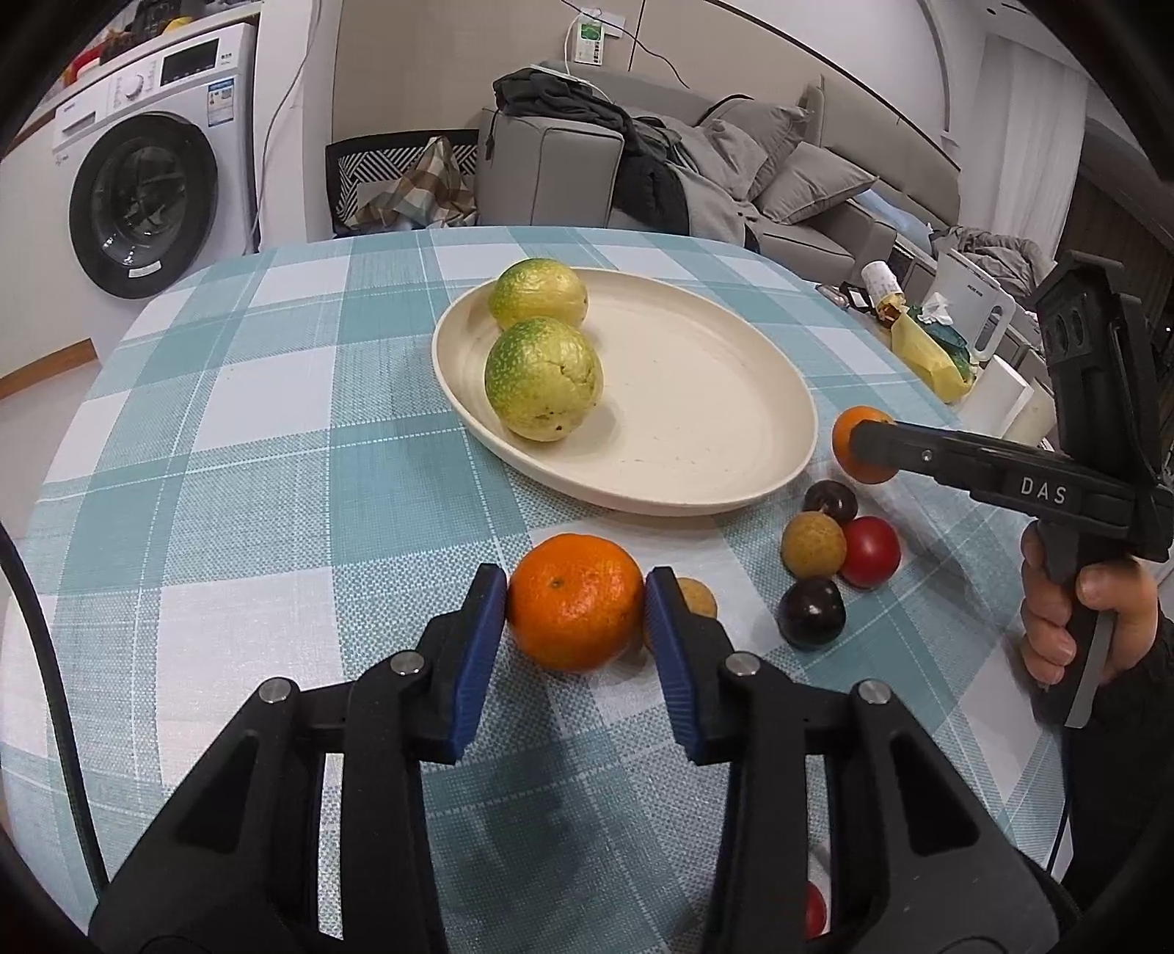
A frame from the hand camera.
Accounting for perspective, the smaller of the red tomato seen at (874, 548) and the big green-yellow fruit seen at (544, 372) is the red tomato.
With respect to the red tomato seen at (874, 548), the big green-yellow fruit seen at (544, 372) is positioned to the left in the frame.
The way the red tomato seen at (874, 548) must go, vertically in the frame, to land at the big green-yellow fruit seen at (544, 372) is up.
